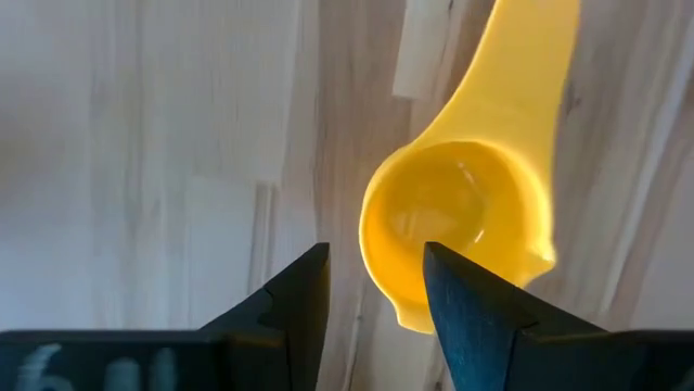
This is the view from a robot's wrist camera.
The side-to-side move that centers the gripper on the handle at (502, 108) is four centimetres to the right.
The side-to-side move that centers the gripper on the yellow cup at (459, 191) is four centimetres to the right.
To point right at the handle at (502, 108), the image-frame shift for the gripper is up.
